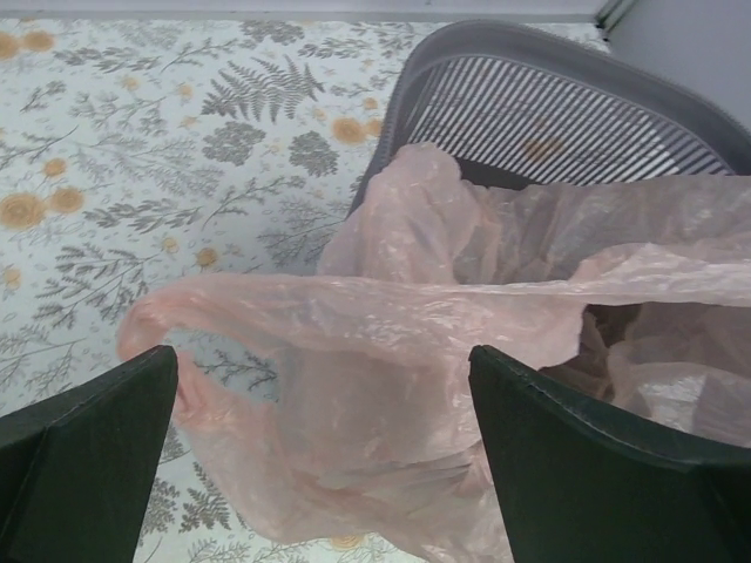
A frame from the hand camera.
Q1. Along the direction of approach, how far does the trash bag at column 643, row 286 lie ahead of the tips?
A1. About 3.6 cm along the axis.

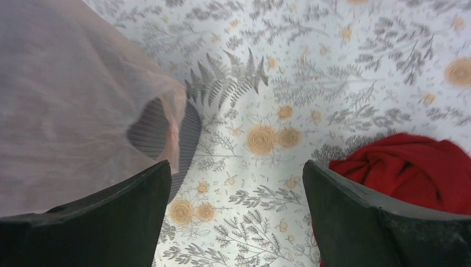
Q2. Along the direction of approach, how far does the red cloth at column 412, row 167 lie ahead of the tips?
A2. About 5.2 cm along the axis.

